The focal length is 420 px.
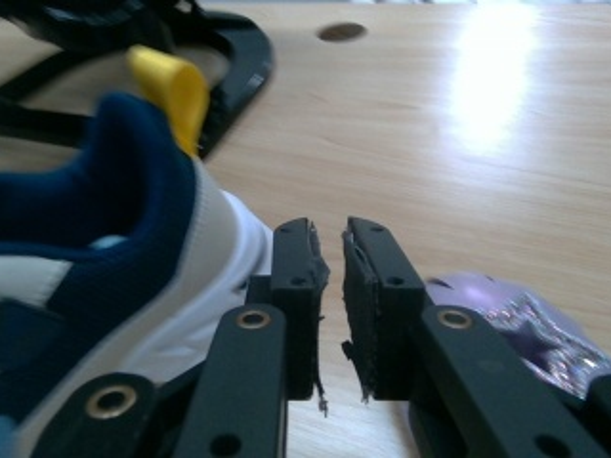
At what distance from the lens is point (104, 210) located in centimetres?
16.9

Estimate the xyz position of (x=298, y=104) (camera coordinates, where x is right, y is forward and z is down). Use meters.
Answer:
(-0.006, 0.331, -0.100)

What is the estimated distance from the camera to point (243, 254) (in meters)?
0.175

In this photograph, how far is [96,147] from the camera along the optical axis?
15.6 centimetres

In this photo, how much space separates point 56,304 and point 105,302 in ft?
0.047

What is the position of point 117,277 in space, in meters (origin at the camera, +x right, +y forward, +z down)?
(-0.059, 0.128, 0.015)

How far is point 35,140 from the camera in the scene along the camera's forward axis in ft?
1.095

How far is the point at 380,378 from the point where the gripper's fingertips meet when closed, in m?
0.040

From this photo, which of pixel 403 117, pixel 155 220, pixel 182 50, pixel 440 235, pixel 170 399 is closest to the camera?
pixel 170 399

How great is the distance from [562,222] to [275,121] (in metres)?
0.201

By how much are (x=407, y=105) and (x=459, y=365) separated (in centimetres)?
28.2

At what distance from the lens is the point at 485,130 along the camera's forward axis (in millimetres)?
282

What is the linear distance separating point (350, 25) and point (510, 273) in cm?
32.8

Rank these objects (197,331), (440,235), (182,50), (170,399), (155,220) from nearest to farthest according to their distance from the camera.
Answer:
(170,399) → (155,220) → (197,331) → (440,235) → (182,50)

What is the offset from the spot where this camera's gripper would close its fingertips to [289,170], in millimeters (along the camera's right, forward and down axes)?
(-16, 161, -45)

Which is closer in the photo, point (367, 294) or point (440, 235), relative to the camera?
point (367, 294)

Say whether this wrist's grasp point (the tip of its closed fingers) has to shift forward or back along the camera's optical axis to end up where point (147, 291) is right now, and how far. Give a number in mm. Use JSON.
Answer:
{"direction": "forward", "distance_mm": 26}

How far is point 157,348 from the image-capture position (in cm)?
15.6

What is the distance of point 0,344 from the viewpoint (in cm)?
11.1

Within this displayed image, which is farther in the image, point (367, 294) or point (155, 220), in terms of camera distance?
point (155, 220)

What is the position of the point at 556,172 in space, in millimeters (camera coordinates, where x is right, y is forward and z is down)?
(148, 248, -33)

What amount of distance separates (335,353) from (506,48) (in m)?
0.317

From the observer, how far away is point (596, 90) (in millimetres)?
302

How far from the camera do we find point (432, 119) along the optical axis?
298 mm

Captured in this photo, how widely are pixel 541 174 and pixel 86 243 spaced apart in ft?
0.811

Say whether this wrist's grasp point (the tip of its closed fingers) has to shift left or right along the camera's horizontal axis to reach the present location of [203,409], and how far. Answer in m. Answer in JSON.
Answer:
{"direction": "left", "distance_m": 0.018}
